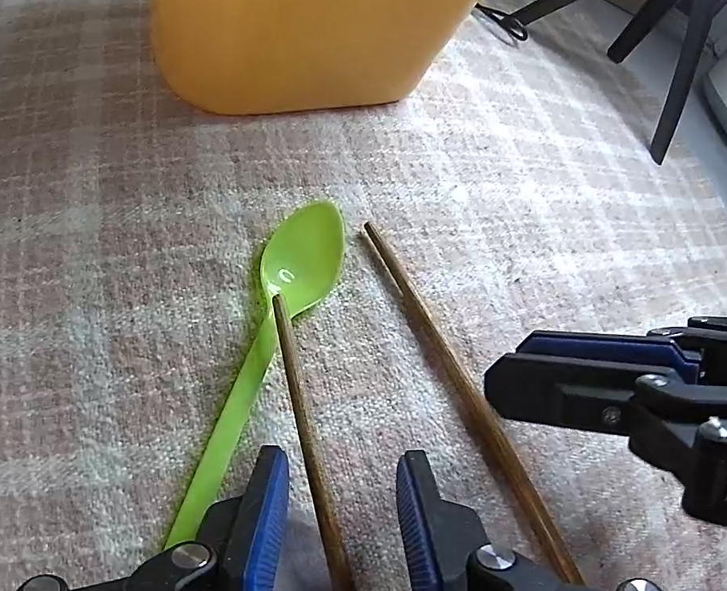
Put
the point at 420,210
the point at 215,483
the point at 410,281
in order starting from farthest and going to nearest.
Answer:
the point at 420,210, the point at 410,281, the point at 215,483

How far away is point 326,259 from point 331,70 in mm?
78

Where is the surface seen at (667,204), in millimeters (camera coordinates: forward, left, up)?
(287, -206, 66)

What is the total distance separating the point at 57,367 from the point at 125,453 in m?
0.032

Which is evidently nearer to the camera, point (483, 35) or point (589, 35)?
point (483, 35)

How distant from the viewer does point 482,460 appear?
6.03 inches

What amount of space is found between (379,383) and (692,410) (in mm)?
94

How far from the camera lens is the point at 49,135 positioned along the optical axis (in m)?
0.151

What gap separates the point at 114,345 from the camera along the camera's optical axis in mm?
129

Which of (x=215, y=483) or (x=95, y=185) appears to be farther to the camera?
(x=95, y=185)

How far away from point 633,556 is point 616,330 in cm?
10.2

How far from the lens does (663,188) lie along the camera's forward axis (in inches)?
11.63

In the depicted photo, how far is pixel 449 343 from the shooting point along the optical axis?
0.168 metres

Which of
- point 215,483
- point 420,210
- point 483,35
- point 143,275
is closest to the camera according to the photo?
point 215,483

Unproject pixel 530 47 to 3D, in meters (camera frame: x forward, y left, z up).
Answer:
(0.316, -0.123, 0.183)

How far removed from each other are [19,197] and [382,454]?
0.148 m

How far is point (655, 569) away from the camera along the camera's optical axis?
0.158 metres

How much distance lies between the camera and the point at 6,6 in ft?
0.572

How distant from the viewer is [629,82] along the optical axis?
37.3 centimetres

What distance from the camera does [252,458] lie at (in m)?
0.128

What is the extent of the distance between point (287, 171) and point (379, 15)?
68 millimetres

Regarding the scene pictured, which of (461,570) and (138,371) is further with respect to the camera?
(138,371)

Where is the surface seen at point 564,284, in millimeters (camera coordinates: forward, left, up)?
(206, -88, 6)
